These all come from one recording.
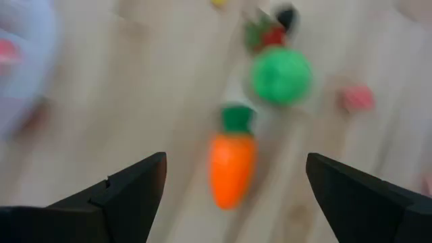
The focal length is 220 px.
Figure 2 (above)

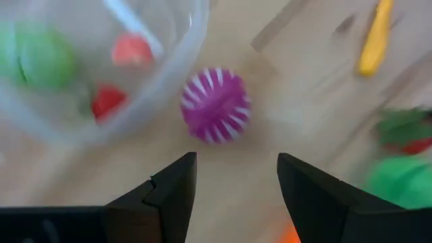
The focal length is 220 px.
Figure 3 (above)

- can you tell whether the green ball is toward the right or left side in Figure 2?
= right
